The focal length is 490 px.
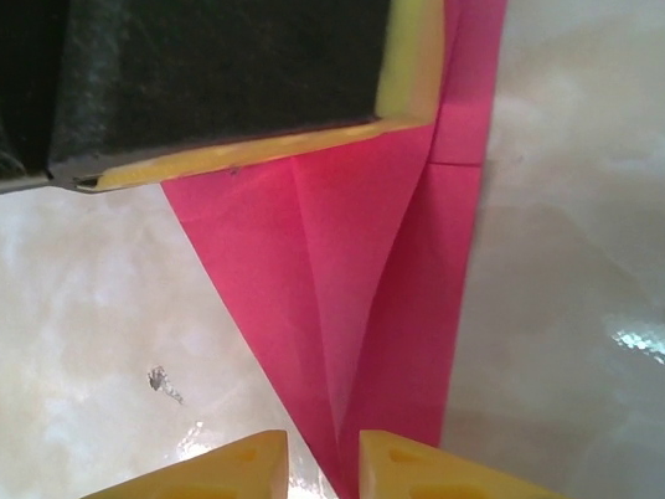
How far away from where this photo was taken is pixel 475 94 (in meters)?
0.107

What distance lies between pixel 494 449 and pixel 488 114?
7.1 centimetres

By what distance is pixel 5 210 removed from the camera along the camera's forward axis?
0.153 metres

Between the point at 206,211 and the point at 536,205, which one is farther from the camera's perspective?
the point at 206,211

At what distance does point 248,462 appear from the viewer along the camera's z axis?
0.247 feet

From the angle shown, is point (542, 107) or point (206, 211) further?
point (206, 211)

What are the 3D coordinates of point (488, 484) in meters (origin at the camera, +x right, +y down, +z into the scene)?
(0.022, 0.033, 0.068)

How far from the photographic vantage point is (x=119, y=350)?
13.5cm

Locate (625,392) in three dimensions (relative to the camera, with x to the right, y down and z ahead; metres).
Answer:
(0.057, 0.028, 0.094)

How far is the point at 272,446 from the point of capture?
0.080m

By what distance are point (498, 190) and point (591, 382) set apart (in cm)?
4.3

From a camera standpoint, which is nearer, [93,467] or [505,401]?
[505,401]

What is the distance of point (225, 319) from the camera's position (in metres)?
0.125

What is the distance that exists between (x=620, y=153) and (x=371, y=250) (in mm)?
54

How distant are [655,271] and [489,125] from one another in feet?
0.142

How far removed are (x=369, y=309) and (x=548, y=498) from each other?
0.182 ft

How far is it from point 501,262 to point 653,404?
0.127 feet

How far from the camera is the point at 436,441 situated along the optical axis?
0.105 m

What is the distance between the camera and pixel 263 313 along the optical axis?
122mm

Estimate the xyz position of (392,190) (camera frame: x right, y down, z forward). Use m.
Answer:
(0.013, -0.013, 0.111)

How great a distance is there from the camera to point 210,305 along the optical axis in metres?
0.126
